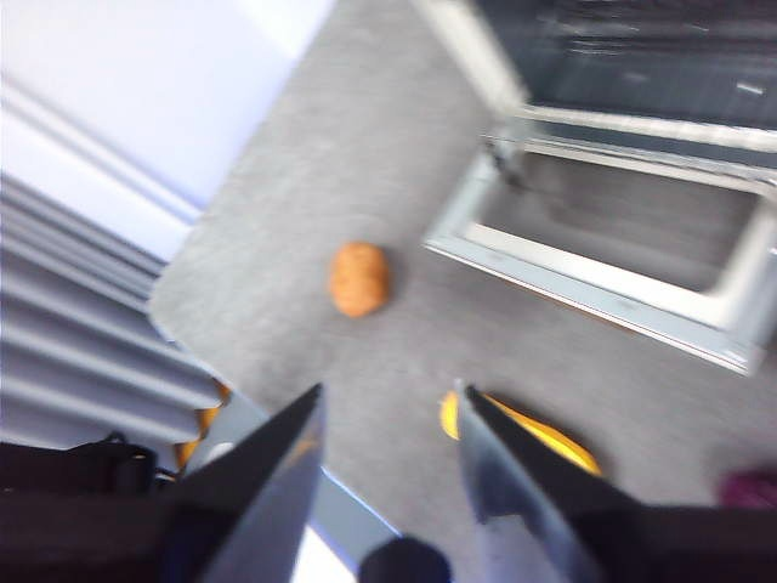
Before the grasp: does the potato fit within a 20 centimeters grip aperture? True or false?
true

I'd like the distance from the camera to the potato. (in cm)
56.6

